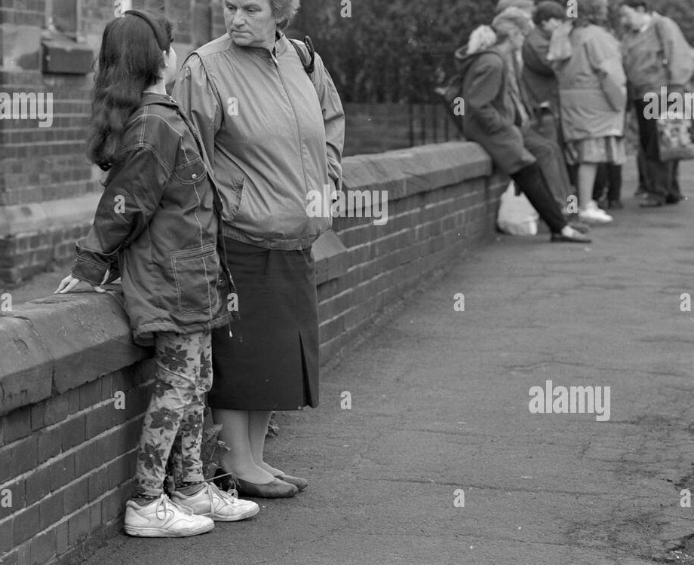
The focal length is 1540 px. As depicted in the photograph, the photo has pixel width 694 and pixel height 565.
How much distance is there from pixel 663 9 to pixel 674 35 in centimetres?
1838

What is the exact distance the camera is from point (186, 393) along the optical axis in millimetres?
5243

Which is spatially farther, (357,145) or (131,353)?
(357,145)

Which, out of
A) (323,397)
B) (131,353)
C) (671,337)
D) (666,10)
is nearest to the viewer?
(131,353)

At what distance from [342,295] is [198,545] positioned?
11.2 feet

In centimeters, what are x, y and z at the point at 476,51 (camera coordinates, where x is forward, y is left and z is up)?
(1214, -102, 182)

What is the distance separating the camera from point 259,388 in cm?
555

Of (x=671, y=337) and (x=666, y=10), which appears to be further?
(x=666, y=10)

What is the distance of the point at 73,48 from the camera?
1148 centimetres

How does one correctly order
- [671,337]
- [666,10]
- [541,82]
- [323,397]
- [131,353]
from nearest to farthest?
[131,353] → [323,397] → [671,337] → [541,82] → [666,10]

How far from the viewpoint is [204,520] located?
5270 millimetres

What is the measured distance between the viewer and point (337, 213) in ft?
27.5

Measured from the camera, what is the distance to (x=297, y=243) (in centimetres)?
556

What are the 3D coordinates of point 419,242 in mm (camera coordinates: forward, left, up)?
(10606, -500, 277)

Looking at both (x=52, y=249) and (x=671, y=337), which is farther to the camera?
(x=52, y=249)

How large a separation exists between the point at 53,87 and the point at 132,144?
6616 millimetres

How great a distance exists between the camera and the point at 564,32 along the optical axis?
13.7m

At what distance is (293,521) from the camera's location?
5474 millimetres

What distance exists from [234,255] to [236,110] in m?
0.51

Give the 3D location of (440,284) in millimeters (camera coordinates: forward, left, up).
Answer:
(10770, -654, -13)

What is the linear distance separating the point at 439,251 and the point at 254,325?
228 inches

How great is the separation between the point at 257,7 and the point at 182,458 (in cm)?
161

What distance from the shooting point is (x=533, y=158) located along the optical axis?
12477 mm
